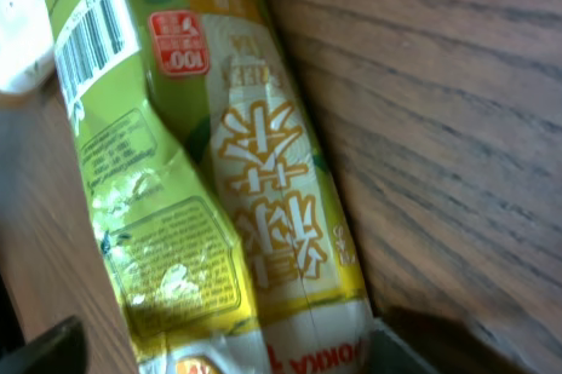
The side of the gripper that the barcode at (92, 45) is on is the left.
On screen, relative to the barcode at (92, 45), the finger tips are lower.
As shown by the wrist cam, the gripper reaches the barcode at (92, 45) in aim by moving up.
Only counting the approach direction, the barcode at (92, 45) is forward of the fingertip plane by 31 mm.
